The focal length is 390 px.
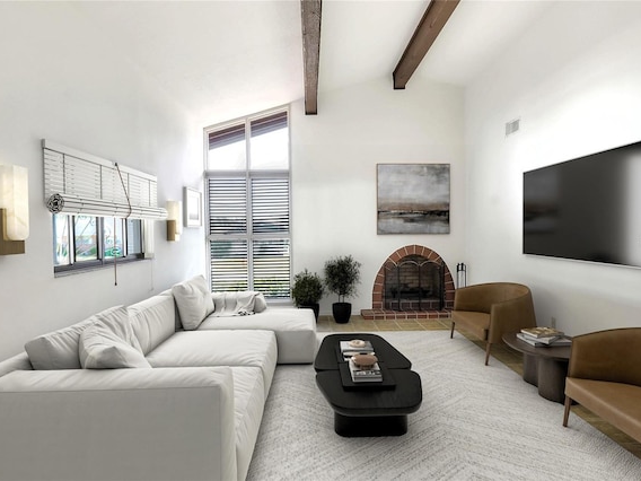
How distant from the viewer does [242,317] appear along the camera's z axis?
4.02 meters

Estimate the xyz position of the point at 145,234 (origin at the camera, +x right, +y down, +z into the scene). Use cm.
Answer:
(-181, -6, 402)

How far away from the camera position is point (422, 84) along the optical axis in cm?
615

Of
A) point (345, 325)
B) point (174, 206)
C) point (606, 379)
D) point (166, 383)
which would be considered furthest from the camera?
point (345, 325)

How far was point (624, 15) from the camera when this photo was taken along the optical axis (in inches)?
122

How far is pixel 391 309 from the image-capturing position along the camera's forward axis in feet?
20.1

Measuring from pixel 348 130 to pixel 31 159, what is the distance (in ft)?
14.9

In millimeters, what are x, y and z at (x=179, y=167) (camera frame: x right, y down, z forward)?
(-1839, -951, 5092)

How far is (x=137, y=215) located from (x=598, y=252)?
411cm

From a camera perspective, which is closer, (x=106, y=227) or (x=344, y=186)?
(x=106, y=227)

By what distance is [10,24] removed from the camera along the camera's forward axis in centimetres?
217

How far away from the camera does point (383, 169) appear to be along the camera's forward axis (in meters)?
6.11

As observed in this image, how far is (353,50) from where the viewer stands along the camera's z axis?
4.90 m

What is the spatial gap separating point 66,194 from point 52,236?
290mm

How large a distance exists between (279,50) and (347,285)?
3.29m

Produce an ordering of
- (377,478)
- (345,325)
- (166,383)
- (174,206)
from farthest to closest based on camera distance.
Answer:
(345,325) → (174,206) → (377,478) → (166,383)

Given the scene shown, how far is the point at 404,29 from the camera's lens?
4570mm

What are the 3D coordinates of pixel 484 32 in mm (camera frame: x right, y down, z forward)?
(1928, -2445, 4584)

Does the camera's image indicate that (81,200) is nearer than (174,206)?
Yes

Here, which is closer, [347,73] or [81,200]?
[81,200]

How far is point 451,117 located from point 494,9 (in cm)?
212

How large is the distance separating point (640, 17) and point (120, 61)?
421cm

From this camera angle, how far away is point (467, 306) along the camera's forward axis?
461 cm
